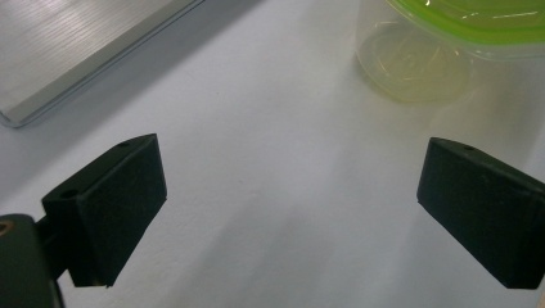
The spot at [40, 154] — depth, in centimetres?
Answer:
16.5 cm
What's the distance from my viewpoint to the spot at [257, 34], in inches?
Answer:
8.1 in
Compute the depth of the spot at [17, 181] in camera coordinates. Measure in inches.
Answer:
6.2 in
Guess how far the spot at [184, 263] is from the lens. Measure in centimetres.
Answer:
12.9 cm
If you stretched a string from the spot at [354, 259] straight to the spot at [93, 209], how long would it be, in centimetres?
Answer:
10.6 cm
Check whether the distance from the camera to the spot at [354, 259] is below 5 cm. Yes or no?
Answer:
No
